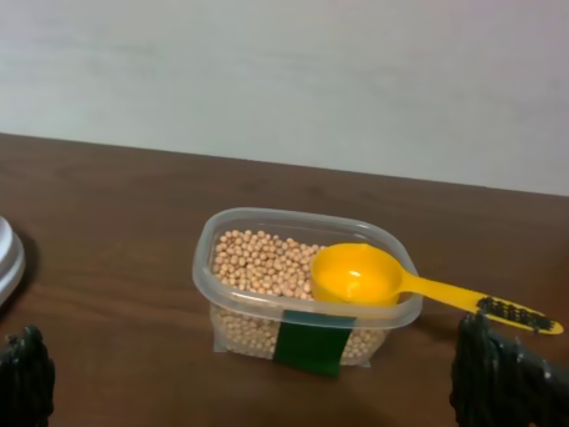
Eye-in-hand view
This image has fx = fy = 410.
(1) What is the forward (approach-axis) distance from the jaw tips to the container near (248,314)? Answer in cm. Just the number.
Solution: 13.4
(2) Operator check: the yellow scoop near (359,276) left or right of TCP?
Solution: right
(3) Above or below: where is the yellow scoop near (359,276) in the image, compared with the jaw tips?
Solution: above
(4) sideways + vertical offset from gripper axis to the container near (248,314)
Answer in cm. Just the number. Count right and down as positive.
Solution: 0.3, 8.5
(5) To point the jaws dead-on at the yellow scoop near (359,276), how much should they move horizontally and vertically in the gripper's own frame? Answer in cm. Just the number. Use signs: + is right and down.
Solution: 8.6, 9.2
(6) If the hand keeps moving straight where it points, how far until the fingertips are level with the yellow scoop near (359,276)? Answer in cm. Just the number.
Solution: 18.8
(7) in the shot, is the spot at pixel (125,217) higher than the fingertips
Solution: yes
